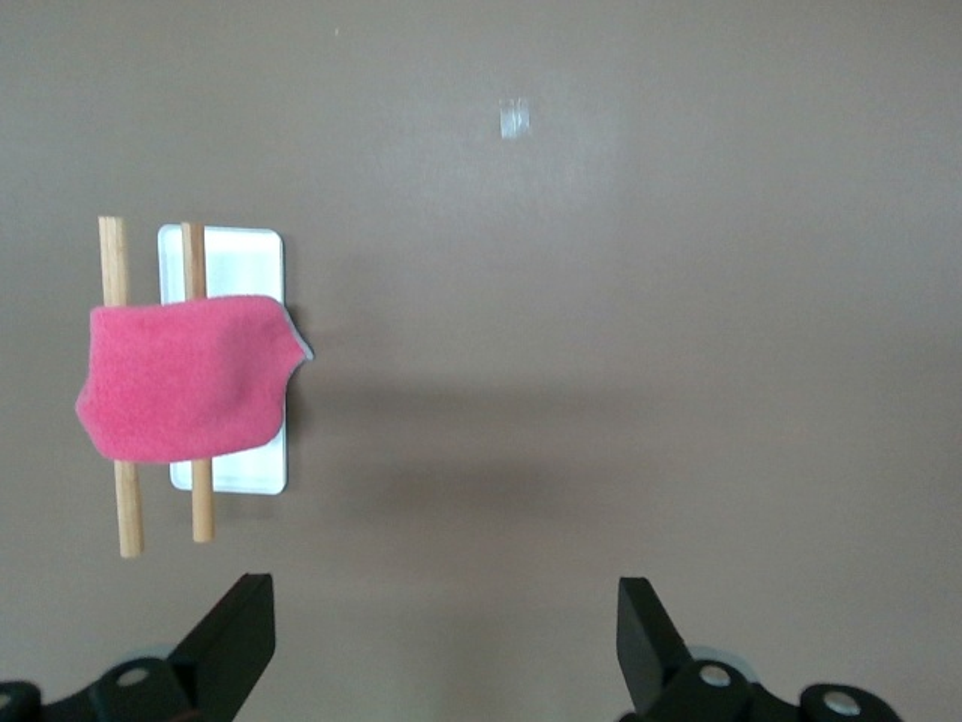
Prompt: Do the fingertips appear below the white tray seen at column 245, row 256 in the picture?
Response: Yes.

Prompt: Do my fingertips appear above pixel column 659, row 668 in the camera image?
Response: Yes.

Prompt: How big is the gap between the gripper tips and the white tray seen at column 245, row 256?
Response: 425 millimeters.

